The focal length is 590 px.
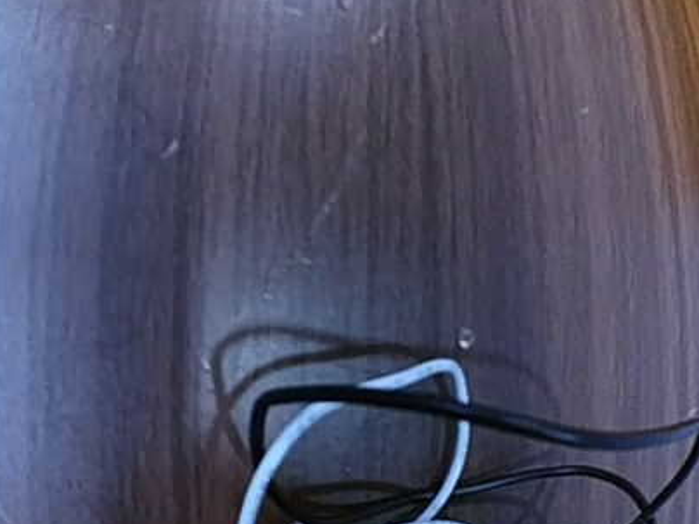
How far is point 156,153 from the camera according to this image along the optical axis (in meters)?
0.088

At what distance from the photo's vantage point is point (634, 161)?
117 millimetres

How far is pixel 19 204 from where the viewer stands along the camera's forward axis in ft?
0.265

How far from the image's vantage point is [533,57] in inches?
4.35

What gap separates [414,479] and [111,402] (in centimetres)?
5.3

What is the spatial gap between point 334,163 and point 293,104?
0.012 metres

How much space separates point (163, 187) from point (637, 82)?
10.4cm

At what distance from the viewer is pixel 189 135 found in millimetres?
90

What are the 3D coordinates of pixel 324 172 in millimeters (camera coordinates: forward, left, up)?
(96, 4, 15)

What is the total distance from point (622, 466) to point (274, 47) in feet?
0.355

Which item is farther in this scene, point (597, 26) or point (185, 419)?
point (597, 26)

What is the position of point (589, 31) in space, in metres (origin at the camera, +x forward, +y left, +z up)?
(0.116, -0.052, 0.051)

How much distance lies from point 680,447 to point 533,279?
60mm

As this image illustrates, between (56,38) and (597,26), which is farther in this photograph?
(597,26)

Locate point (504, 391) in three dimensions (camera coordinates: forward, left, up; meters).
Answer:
(0.104, -0.029, -0.024)

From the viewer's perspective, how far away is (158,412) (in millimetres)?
85

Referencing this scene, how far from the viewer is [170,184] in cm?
8.8

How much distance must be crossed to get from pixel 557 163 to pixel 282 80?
55 mm

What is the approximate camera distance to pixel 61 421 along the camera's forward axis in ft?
0.265

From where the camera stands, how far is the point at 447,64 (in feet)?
0.341

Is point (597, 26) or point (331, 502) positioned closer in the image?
point (331, 502)
